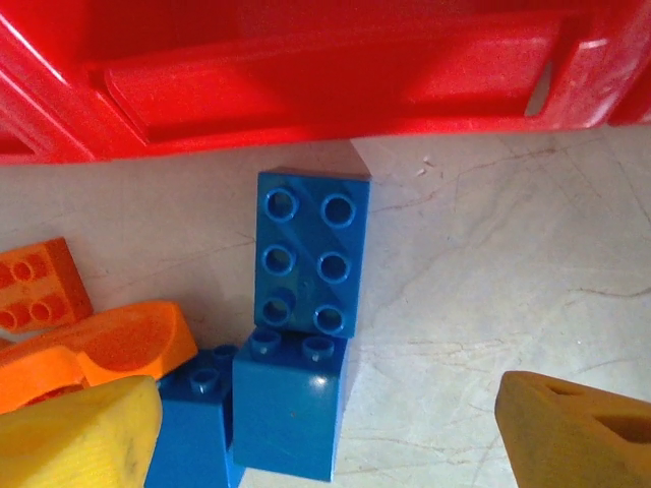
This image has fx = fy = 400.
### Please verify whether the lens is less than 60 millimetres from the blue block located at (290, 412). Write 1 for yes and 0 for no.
0

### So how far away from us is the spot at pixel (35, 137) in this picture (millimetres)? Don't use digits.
ninety-eight millimetres

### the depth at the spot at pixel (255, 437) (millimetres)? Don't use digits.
one hundred twenty-two millimetres

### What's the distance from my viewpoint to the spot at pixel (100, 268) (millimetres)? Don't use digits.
one hundred fifty-two millimetres

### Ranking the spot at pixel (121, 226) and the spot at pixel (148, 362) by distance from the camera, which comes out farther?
the spot at pixel (121, 226)

